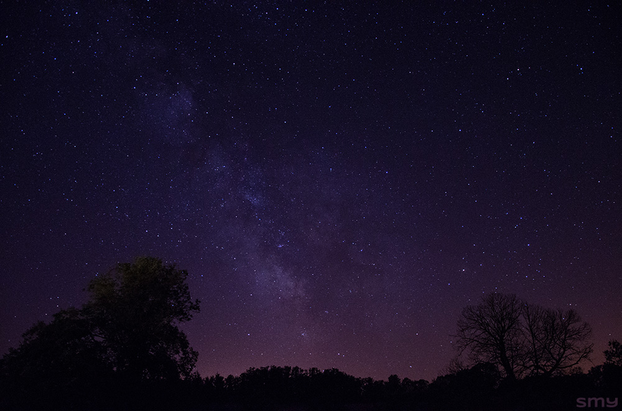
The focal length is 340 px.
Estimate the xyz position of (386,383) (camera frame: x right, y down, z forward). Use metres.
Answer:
(8.88, 20.94, 39.62)

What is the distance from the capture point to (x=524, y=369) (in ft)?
67.9

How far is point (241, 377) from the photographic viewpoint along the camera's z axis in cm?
4100

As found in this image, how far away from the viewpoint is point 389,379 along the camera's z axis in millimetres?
41281

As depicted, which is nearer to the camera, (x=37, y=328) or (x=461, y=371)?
(x=37, y=328)

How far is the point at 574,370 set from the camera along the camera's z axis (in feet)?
66.0

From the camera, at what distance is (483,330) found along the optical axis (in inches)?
895

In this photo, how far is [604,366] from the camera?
19.4 metres

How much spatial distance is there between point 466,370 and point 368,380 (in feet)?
61.7

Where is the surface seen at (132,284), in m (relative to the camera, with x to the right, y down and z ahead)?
(-11.25, 4.97, 21.30)

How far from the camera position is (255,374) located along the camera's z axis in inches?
1673

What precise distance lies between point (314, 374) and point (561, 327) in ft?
96.0

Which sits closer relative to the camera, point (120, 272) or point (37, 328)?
point (37, 328)

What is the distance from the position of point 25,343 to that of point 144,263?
6.89 metres

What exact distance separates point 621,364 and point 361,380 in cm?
2613

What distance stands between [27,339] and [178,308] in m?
7.61

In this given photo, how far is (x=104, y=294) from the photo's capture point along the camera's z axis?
821 inches

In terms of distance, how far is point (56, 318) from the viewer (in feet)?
61.0

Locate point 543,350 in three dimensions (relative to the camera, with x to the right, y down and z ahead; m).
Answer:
(14.35, 8.97, 20.83)

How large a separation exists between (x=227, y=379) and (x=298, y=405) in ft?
50.9
